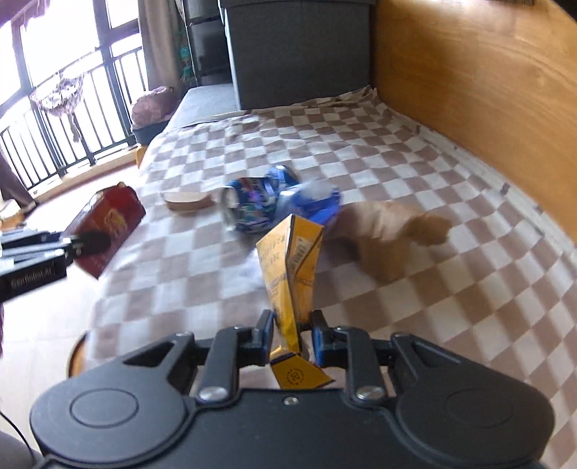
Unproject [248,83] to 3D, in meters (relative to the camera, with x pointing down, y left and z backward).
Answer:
(-0.401, 0.110, -0.547)

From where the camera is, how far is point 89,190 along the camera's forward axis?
167.2cm

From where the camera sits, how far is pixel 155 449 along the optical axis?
3.4 centimetres

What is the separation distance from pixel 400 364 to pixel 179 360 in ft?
0.223

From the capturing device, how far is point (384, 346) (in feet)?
0.281

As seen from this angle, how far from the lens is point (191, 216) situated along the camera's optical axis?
0.352 m

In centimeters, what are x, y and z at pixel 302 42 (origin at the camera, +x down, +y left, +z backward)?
(-49.2, -1.9, -49.5)

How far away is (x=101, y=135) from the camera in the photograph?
165.9cm

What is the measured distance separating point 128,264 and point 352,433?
0.338 m

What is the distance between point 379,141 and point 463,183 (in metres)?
0.186

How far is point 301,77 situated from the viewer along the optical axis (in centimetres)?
56.3

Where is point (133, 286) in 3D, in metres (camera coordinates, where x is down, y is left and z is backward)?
(0.042, 0.189, -0.272)

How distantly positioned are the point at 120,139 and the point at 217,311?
89.94 inches

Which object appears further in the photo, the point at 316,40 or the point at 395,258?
the point at 316,40

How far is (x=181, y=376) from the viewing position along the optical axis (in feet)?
0.227

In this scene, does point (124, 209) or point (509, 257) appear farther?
point (509, 257)

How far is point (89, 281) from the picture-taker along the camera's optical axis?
1010mm

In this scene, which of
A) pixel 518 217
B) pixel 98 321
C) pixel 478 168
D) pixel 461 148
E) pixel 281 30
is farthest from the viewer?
pixel 281 30

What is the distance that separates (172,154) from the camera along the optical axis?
0.495 meters

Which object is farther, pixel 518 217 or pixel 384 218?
pixel 518 217

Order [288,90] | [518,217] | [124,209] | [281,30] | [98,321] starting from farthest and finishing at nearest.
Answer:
1. [288,90]
2. [281,30]
3. [518,217]
4. [98,321]
5. [124,209]

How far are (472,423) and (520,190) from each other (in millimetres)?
415

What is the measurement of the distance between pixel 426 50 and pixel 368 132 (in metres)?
0.229
